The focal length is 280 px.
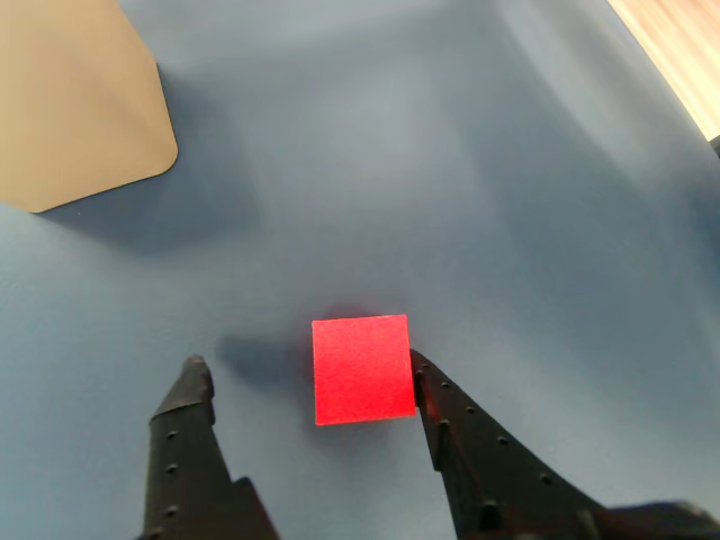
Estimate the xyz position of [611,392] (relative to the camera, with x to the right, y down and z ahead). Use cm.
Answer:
(13.4, 6.3, 14.2)

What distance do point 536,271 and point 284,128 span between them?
6.35 inches

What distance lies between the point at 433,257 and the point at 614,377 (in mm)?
112

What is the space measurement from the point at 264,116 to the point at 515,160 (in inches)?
5.82

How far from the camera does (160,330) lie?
136 mm

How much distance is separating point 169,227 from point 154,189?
0.079 feet

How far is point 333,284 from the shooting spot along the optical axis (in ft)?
0.473

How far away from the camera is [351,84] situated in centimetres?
16.5

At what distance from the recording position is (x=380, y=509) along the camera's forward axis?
12.7 cm

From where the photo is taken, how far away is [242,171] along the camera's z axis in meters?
0.153

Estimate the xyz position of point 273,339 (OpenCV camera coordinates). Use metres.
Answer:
(-0.039, 0.035, 0.138)

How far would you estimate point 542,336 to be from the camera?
5.69 inches

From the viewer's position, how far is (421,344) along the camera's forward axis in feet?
0.460

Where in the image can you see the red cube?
[360, 369]

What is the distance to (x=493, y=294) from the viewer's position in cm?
14.7
